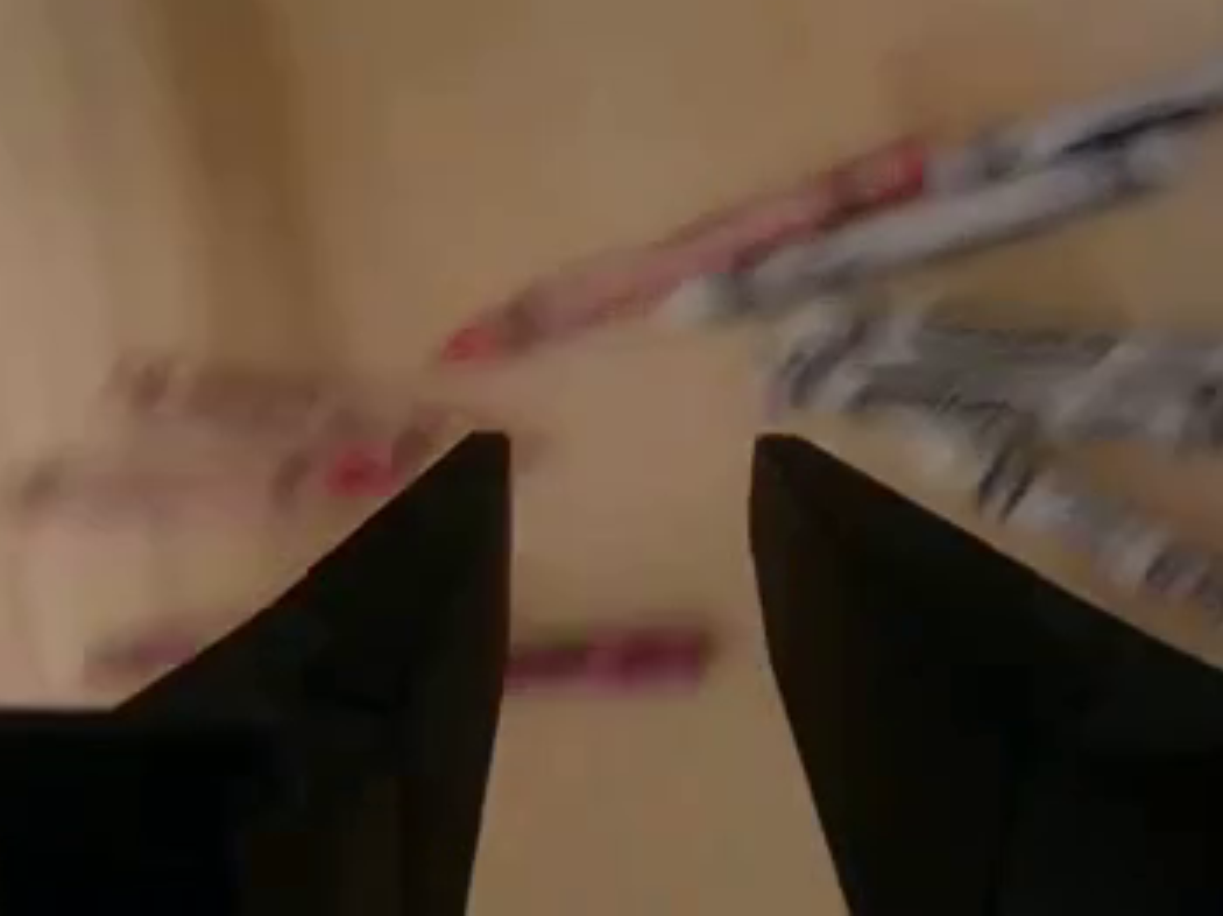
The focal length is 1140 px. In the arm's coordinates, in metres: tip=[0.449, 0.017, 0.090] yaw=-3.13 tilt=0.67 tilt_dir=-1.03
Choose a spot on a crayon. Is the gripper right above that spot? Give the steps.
Crayon: at (945, 229)
Spot straight below the gripper: (794, 514)
Error right in the picture ≈ 0.028 m
Error up in the picture ≈ 0.044 m
Picture right, in the arm's axes = (cos(yaw), sin(yaw)) = (cos(-3.13), sin(-3.13)) = (-1.000, -0.012)
Picture up, in the arm's axes = (-sin(yaw), cos(yaw)) = (0.012, -1.000)
Move = error right × picture right + error up × picture up = 0.028 × (-1.000, -0.012) + 0.044 × (0.012, -1.000) = (-0.027, -0.044) m
Target = tip + move = (0.449, 0.017) + (-0.027, -0.044) = (0.422, -0.027) m
Distance to move = √((-0.027)² + (-0.044)²) = 0.052 m
Lined up (within 0.02 m)? 0.052 ≥ 0.02, so no
